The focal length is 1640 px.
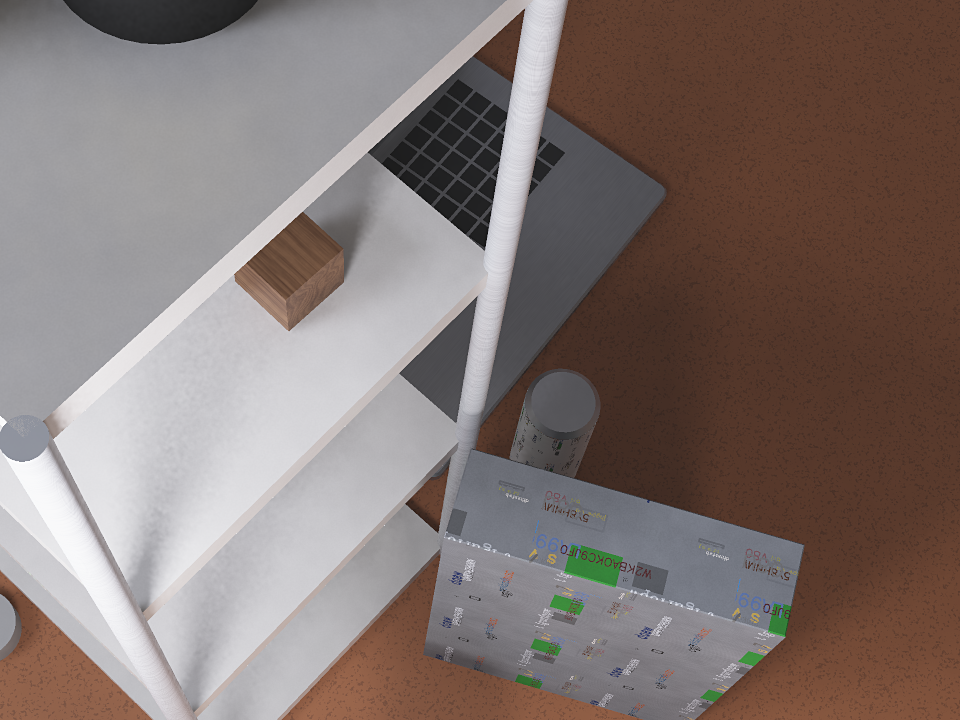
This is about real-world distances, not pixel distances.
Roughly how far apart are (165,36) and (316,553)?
1.602ft

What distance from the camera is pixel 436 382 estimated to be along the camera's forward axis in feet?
4.176

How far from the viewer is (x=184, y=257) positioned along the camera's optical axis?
0.503 metres

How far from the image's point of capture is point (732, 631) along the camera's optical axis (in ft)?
3.040

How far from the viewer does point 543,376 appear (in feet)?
3.772

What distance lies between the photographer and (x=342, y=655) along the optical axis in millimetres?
1199

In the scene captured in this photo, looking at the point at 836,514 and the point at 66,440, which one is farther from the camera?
the point at 836,514

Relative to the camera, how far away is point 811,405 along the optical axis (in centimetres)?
130.0

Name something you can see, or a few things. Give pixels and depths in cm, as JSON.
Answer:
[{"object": "block", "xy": [294, 271], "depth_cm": 72.8}]

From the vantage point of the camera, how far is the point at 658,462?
127.3cm

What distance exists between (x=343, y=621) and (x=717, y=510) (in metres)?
0.299

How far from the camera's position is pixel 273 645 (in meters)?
1.183

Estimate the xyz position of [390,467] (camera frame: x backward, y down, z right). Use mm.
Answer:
(-987, 65, -54)

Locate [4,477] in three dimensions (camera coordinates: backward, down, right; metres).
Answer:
(-0.720, 0.052, -0.208)

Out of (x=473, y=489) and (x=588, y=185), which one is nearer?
(x=473, y=489)

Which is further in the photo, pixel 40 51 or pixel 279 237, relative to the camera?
pixel 279 237

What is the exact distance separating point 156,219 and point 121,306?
0.031 m

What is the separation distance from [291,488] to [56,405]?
500mm
